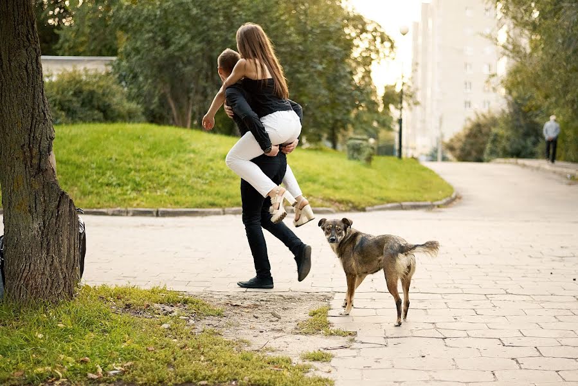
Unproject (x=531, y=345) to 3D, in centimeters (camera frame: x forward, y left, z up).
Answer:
(500, -172, -108)

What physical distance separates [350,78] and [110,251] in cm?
2344

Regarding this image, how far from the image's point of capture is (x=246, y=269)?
8117 mm

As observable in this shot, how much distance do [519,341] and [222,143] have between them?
1481cm

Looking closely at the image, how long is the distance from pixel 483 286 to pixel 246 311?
102 inches

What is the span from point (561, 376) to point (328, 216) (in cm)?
988

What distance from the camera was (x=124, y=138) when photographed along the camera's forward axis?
17.8 m

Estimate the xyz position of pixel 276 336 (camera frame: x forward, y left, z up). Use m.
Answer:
(5.23, 0.09, -1.07)

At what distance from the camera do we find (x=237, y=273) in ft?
25.6

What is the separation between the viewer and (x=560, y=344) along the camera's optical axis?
5004 mm

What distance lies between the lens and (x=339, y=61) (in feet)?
101

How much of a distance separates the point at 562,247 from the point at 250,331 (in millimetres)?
6188

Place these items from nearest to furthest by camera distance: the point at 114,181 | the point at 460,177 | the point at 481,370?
the point at 481,370, the point at 114,181, the point at 460,177

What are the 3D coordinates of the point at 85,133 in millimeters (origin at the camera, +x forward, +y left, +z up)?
(17922, 5180, 1512)

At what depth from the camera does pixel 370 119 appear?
38406 millimetres

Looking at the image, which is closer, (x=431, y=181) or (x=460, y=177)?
(x=431, y=181)

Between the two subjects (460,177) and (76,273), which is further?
(460,177)

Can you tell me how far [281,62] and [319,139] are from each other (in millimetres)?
5641

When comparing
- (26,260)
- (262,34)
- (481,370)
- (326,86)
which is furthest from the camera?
(326,86)

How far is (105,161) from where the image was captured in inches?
639

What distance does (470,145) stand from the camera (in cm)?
5719

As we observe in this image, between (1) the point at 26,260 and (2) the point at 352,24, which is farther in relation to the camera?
(2) the point at 352,24

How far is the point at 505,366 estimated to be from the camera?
452 cm
